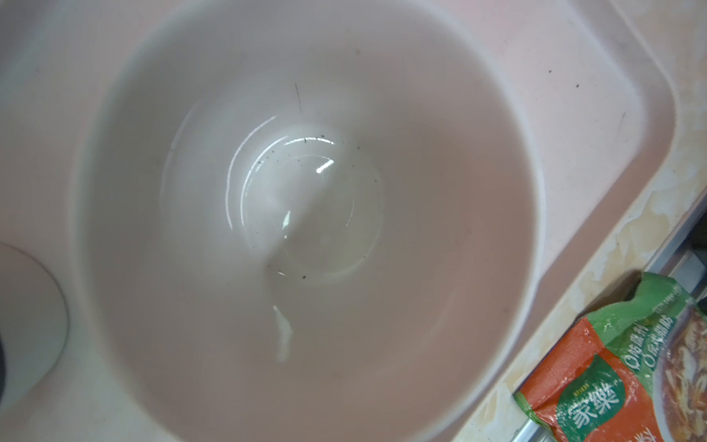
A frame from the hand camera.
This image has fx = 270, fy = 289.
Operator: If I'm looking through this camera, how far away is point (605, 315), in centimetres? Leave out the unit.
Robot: 17.2
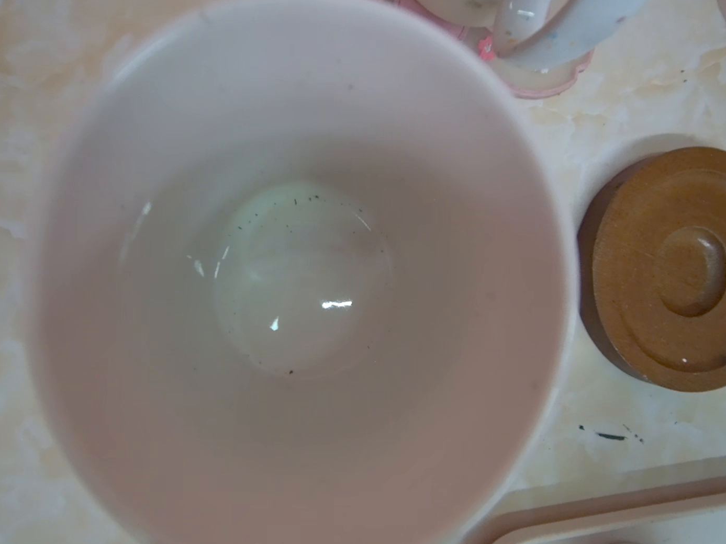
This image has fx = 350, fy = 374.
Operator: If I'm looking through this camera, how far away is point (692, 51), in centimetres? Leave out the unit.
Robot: 19.7
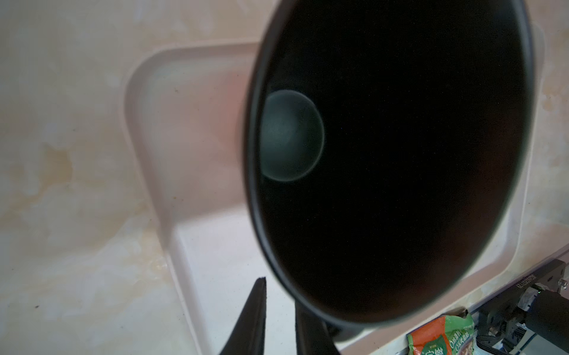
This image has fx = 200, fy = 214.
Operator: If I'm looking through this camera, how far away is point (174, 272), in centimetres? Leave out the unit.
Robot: 13.4
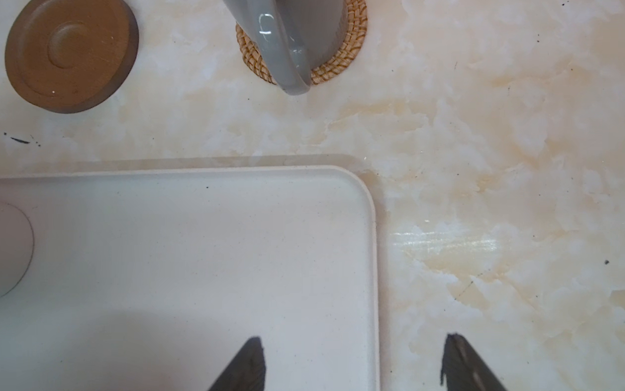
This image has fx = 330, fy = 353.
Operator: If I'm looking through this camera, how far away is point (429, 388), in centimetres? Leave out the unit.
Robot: 21.9
